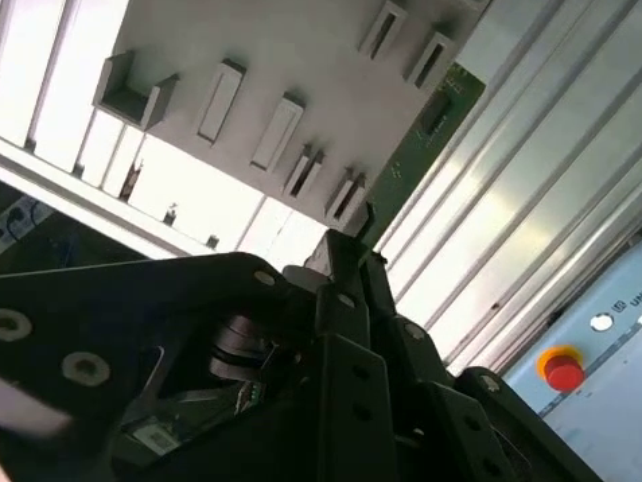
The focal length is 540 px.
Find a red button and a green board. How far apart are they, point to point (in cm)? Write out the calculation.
Red button: pixel (563, 372), depth: about 42.8 cm
Green board: pixel (452, 100), depth: about 15.7 cm
Gap in the image plane: about 19.9 cm
Depth gap = 42.8 - 15.7 = 27.1 cm
Total distance = sqrt(gap in the image plane^2 + depth gap^2) = sqrt(19.9^2 + 27.1^2) = 33.6 cm
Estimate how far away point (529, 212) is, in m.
0.417
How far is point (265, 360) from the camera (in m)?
0.117
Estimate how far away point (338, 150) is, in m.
0.393
